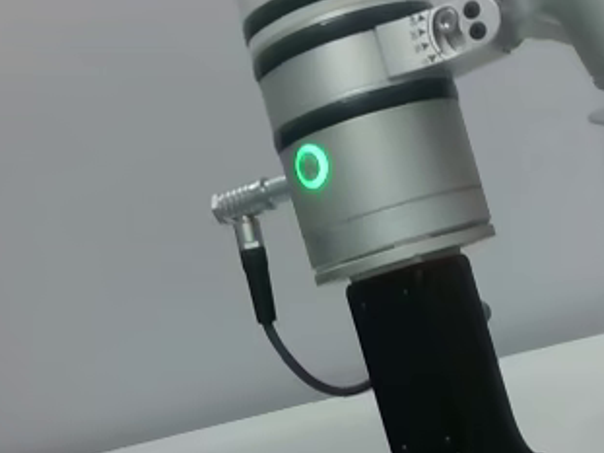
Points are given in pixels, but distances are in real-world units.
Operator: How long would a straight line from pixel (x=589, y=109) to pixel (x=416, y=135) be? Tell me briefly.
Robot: Straight-line distance, pixel (x=589, y=109) to pixel (x=416, y=135): 507 mm.
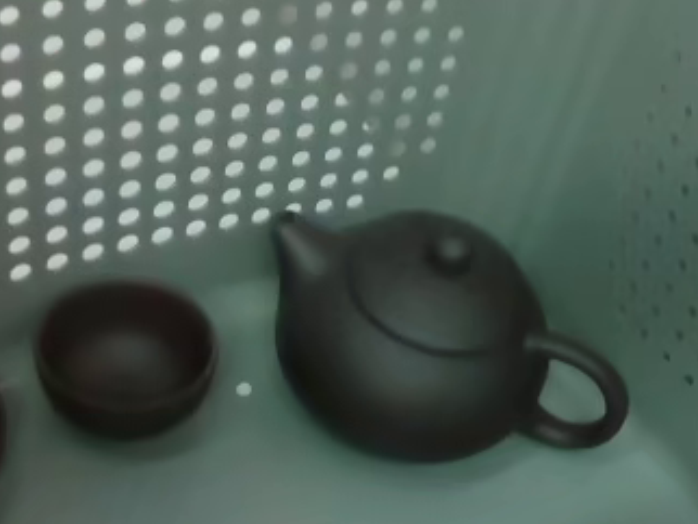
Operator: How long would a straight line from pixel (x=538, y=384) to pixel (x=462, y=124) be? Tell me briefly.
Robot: Straight-line distance, pixel (x=538, y=384) to pixel (x=462, y=124): 83 mm.
